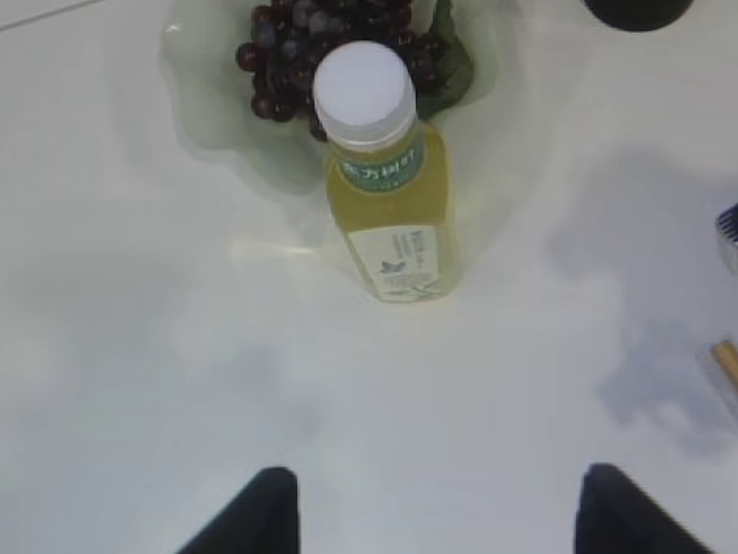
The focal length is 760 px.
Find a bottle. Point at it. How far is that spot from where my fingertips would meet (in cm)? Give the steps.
Where the fingertips would meet: at (435, 518), depth ≈ 12.0 cm
Bottle: at (386, 164), depth ≈ 33.1 cm
Forward = object depth - fingertip depth = 33.1 - 12.0 = 21.1 cm
Right of the fingertips ≈ -1.7 cm
Down from the fingertips ≈ -9.8 cm
Straight-line distance = sqrt(forward^2 + right^2 + down^2) = sqrt(21.1^2 + (-1.7)^2 + (-9.8)^2) = 23.3 cm
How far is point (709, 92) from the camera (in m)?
0.514
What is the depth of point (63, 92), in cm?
56.0
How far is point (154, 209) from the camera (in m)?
0.527
